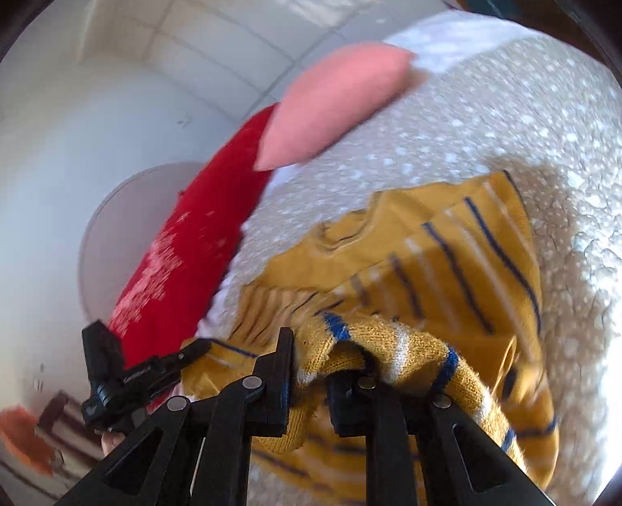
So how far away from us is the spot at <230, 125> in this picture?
201.6 cm.
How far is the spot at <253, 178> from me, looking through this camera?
73.4 cm.
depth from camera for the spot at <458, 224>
15.7 cm.
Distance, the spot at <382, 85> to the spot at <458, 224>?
34.4 cm.
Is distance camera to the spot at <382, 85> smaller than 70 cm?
Yes.
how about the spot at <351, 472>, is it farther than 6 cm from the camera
Yes.
